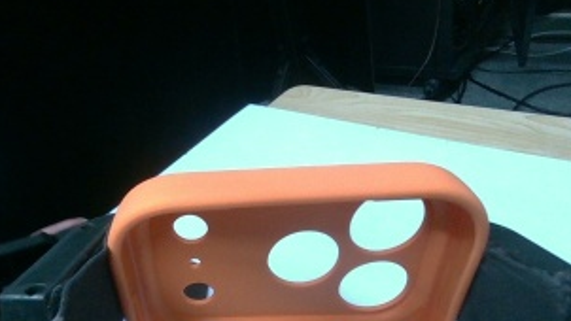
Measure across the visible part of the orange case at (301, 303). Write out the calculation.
Physical size ≈ 6.9 cm
Opposite edges: (124, 306), (461, 302)
Apparent size = √((461 − 124)² + (306 − 302)²) = 337 px
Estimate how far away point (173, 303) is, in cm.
9.3
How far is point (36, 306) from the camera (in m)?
0.06
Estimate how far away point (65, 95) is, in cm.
93.7
